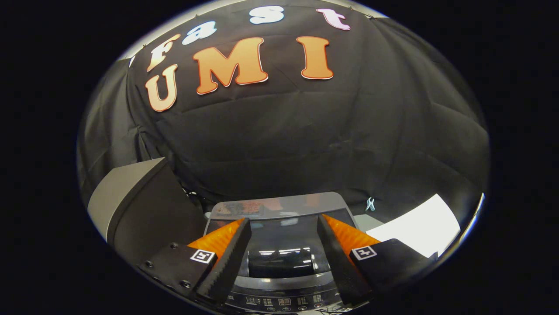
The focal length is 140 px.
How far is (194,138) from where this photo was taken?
720 millimetres

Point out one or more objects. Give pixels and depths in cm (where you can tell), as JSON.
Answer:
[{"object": "grey boxy cabinet", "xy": [131, 197]}, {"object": "small pale clip", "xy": [370, 204], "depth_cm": 99.0}, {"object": "white sheet", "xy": [423, 227]}, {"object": "grey top-loading washing machine", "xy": [279, 262]}]

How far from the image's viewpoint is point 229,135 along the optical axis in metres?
0.714

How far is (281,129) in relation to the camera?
0.693 meters

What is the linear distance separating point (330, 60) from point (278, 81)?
296 millimetres

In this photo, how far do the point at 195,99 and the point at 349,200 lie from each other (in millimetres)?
1305

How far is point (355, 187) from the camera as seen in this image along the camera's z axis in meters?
0.967

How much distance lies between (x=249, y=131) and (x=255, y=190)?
0.478 m

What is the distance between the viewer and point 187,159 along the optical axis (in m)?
0.827

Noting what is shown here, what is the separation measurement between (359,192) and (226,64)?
1.293m

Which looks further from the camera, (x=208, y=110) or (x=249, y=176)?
(x=249, y=176)

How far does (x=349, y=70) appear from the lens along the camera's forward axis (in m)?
0.511

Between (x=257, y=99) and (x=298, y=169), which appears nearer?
(x=257, y=99)

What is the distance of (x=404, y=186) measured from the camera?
752 millimetres

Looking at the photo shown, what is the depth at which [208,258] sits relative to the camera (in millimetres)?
60

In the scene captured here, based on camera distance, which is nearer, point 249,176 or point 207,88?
point 207,88

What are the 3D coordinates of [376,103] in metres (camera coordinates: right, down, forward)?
(0.515, -0.383, 0.599)

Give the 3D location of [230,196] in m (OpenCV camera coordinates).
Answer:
(-0.395, 0.283, 1.007)
